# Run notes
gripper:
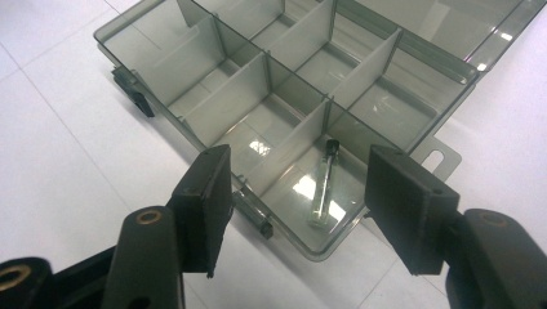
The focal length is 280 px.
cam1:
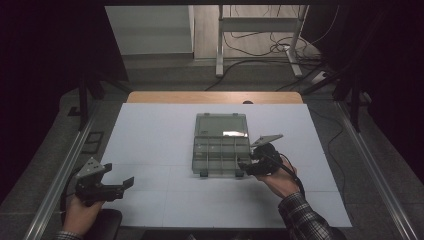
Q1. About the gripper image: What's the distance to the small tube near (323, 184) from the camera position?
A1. 0.163 m.

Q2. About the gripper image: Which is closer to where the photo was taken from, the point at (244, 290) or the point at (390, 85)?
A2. The point at (244, 290).

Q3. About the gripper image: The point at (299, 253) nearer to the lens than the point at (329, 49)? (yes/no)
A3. Yes.

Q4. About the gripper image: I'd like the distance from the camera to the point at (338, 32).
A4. 0.212 m.

